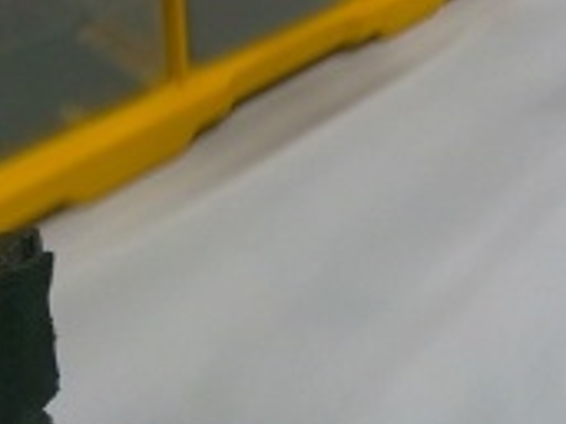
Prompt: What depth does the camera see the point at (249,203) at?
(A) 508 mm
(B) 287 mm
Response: (B)

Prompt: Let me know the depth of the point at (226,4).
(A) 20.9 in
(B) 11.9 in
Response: (B)

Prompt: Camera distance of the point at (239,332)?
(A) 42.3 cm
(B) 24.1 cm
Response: (B)

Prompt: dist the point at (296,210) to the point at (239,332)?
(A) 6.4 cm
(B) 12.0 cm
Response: (A)

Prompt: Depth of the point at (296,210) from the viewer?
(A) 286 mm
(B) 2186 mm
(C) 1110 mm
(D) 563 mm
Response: (A)

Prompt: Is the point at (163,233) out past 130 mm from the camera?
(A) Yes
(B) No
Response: (A)

